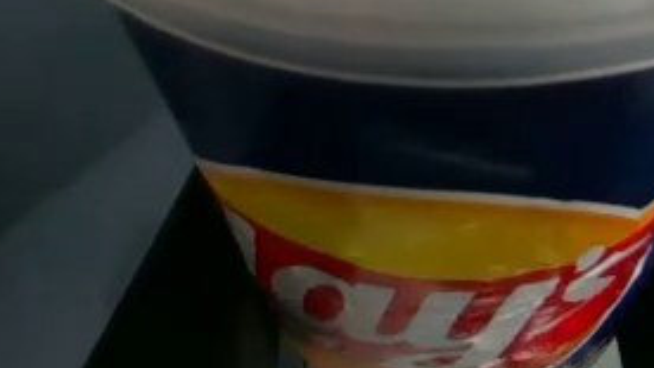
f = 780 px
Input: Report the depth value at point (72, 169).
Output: Around 36.5 cm.
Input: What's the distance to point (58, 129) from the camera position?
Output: The camera is 37.9 cm from point (58, 129).
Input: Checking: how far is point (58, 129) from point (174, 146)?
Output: They're about 5.8 cm apart.
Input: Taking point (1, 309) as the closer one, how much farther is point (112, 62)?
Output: Estimated 7.3 cm.
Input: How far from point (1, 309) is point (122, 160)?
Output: I get 8.2 cm.
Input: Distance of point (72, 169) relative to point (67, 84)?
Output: Around 5.4 cm.
